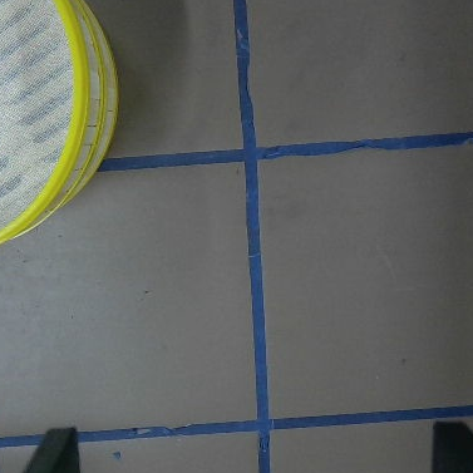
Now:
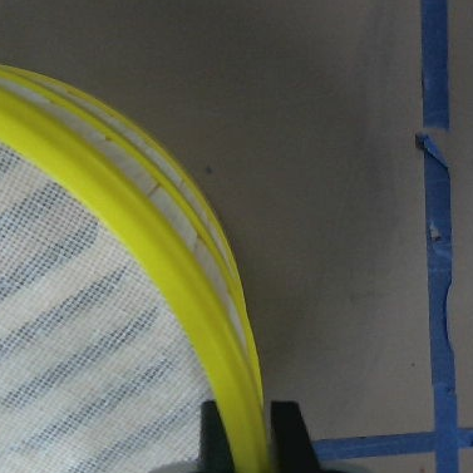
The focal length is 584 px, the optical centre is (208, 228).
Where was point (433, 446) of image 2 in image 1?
[243, 157]
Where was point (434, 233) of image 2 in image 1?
[239, 36]
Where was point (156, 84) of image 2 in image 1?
out of view
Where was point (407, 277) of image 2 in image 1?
[226, 60]
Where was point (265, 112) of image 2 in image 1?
out of view
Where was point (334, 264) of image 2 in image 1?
[188, 51]
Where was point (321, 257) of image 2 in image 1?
[181, 47]
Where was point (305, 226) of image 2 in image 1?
[172, 30]
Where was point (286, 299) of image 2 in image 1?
[163, 70]
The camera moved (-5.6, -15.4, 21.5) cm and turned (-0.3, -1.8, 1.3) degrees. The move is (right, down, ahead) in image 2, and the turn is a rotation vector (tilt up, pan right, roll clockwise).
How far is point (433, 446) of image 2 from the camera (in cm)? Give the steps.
Same point in image 1: (243, 157)
Lens distortion: small
Corrected for the turn = (243, 157) rotated by (0.3, 1.8, -1.3) degrees = (260, 153)
Shift in y = 153 - 446 = -293 px
Pixels from centre = 153 - 228 = -75 px
Depth = (focal length × move down - pixels from centre × move ahead) / shift = (584 × (-15.4) - (-75) × 21.5) / (-293) = (-8993.6 - (-1612.5)) / (-293) = -7381.1 / (-293) = 25.2 cm
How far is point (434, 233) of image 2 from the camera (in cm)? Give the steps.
Same point in image 1: (239, 36)
Lens distortion: small
Corrected for the turn = (239, 36) rotated by (0.3, 1.8, -1.3) degrees = (253, 31)
Shift in y = 31 - 233 = -202 px
Pixels from centre = 31 - 228 = -197 px
Depth = (focal length × move down - pixels from centre × move ahead) / shift = (584 × (-15.4) - (-197) × 21.5) / (-202) = (-8993.6 - (-4235.5)) / (-202) = -4758.1 / (-202) = 23.6 cm
